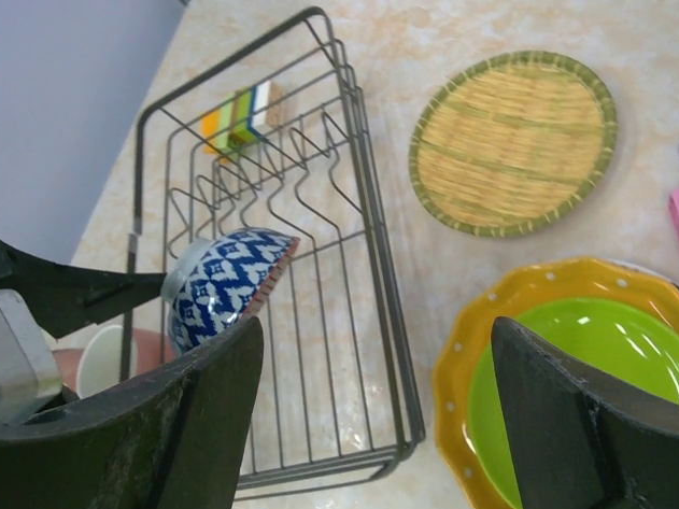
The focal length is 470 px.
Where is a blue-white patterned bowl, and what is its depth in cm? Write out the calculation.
Position in the image: (220, 282)
Opposite edges: (170, 307), (296, 238)
Size in pixels = sqrt((296 - 170)^2 + (307 - 238)^2) = 144 px
Physical size: about 8.6 cm
Distance from the camera = focal length * physical size / size in pixels = 470 * 8.6 / 144 = 28.1 cm
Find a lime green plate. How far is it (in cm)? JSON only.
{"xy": [606, 333], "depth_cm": 30.9}
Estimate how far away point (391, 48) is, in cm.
52.6
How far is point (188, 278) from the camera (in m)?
0.275
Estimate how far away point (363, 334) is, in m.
0.433
